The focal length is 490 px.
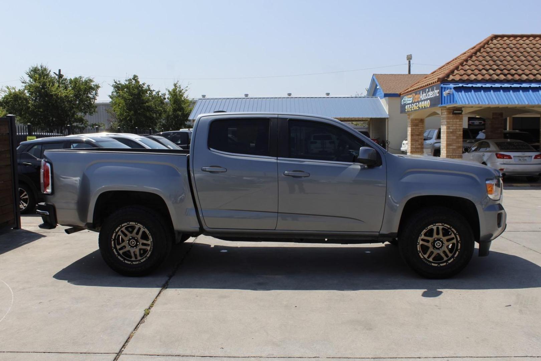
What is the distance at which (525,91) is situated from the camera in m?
16.2

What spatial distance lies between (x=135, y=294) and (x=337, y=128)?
301cm

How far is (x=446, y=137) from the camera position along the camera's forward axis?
56.0 ft

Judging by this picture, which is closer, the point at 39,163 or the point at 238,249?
the point at 238,249

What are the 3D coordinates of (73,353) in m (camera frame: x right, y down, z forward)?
(-1.59, 1.39, 3.93)

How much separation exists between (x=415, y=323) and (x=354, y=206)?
5.37 feet

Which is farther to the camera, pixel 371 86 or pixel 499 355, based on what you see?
pixel 371 86

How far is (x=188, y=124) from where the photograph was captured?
43.2 meters

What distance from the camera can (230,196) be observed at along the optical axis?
5793mm

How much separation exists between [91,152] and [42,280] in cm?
164

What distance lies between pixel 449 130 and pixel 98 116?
146ft

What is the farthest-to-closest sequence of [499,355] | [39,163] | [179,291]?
[39,163] > [179,291] > [499,355]

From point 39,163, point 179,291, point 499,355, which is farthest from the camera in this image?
point 39,163

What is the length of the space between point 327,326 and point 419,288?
1609 mm

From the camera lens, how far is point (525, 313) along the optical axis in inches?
187

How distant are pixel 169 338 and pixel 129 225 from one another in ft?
6.69

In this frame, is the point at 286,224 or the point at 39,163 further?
the point at 39,163

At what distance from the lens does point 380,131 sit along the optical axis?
118 ft

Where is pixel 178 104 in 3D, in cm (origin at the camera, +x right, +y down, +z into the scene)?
(-770, -636, 4075)

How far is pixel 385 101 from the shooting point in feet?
110

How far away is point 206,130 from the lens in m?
5.99

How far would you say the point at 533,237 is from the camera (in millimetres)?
8203

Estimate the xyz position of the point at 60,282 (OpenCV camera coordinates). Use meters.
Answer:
(-2.49, 1.21, 5.78)
